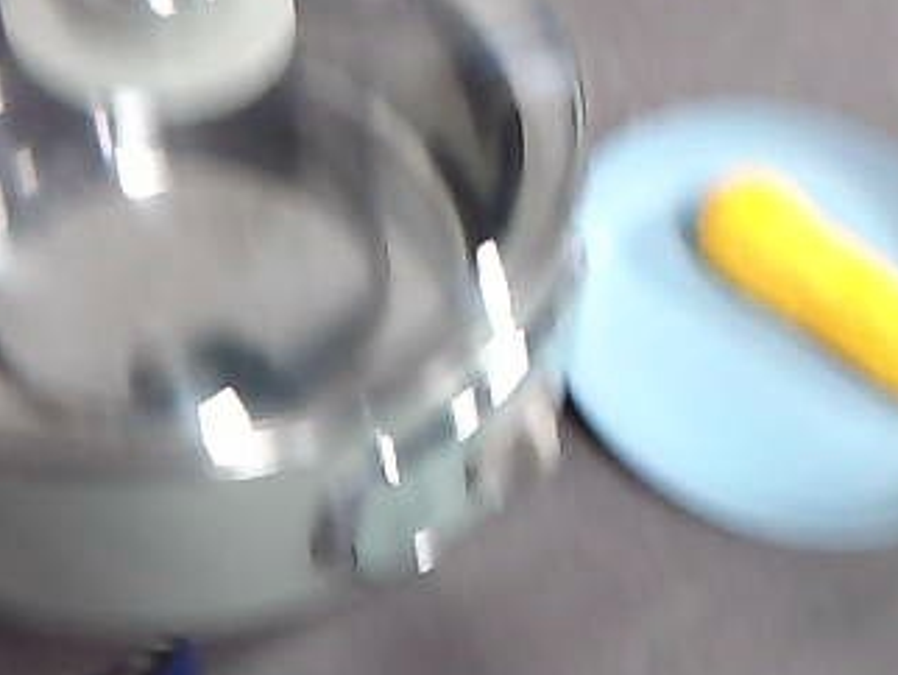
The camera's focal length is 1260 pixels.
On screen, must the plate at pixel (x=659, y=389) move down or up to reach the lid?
up

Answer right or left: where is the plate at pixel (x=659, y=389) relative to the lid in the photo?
right

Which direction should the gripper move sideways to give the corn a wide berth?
left

